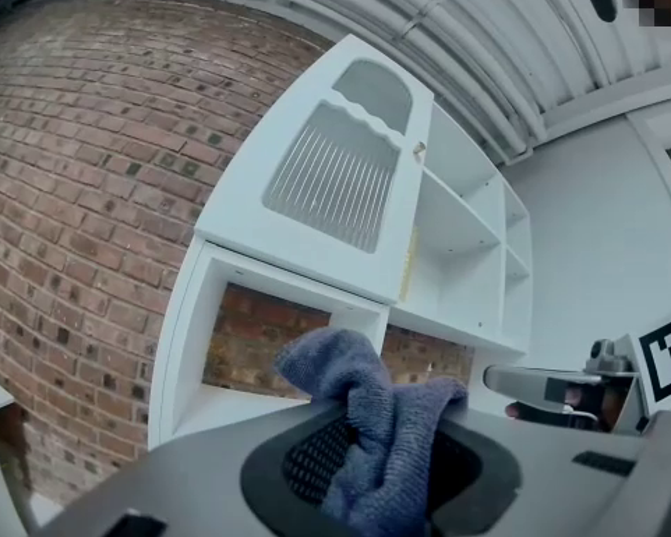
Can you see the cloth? Yes
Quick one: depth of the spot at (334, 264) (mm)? Roughly 293 millimeters
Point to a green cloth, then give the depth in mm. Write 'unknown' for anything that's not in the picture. unknown
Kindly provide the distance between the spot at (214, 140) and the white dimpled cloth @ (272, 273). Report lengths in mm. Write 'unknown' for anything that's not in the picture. unknown
